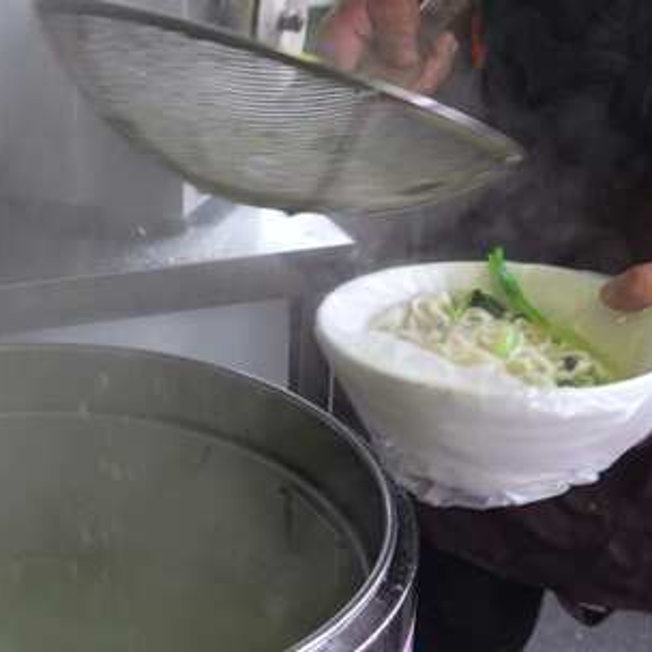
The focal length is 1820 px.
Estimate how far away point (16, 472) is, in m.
1.003
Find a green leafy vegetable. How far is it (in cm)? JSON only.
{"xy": [532, 312], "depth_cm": 98.9}
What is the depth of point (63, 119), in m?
1.180
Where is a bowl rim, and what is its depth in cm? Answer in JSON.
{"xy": [475, 389], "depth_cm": 85.8}
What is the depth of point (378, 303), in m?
0.986
